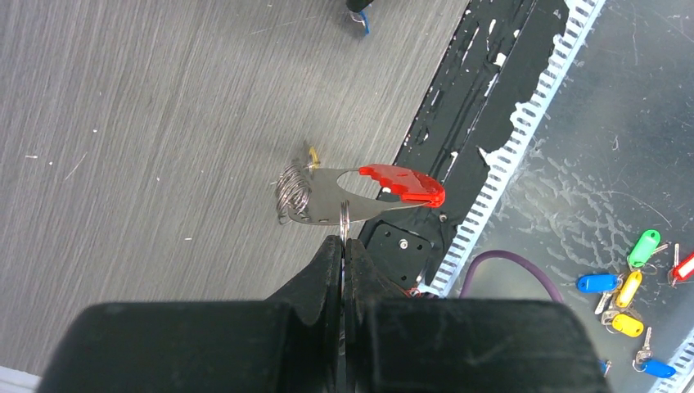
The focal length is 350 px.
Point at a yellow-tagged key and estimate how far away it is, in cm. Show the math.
Position in the image: (632, 282)
Edges: (619, 307), (639, 270)
Apparent span = sqrt((639 - 619)^2 + (307 - 270)^2) = 42 px
True span: about 5.1 cm
Depth = focal length * true span / apparent span = 350 * 5.1 / 42 = 42.5 cm
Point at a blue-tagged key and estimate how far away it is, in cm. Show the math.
Position in the image: (593, 282)
Edges: (577, 284), (618, 282)
Apparent span = sqrt((618 - 577)^2 + (284 - 282)^2) = 41 px
True span: about 4.9 cm
Depth = focal length * true span / apparent span = 350 * 4.9 / 41 = 41.8 cm
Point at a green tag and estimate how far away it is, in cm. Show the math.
Position in the image: (646, 245)
Edges: (632, 266), (656, 231)
Apparent span = sqrt((656 - 632)^2 + (266 - 231)^2) = 42 px
True span: about 5.0 cm
Depth = focal length * true span / apparent span = 350 * 5.0 / 42 = 41.7 cm
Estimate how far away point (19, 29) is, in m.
0.319
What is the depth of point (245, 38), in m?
0.338
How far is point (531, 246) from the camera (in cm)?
41.3
